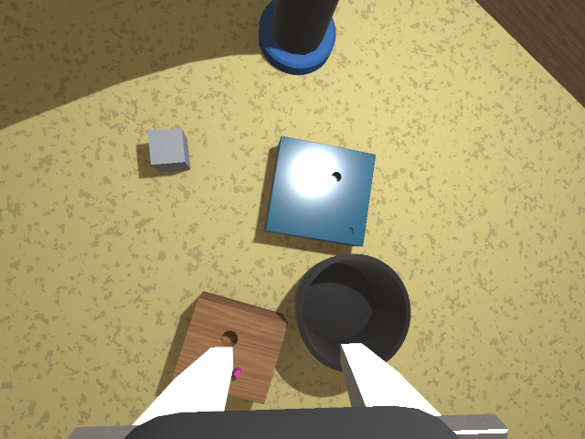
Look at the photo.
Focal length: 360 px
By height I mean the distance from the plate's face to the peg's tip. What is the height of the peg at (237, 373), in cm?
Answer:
1 cm
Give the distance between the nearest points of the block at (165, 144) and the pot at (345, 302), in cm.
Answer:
17 cm
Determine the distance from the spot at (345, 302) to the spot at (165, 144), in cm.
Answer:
26 cm
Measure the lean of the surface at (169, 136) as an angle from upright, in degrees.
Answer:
90 degrees
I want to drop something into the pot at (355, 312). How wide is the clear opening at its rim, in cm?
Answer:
10 cm
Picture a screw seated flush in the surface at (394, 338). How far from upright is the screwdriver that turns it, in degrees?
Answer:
86 degrees
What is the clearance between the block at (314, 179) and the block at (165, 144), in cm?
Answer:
9 cm
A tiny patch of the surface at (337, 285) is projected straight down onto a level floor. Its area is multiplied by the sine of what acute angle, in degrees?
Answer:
90 degrees
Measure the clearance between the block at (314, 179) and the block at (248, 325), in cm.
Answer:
8 cm
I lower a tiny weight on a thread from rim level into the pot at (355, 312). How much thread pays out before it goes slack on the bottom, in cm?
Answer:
7 cm
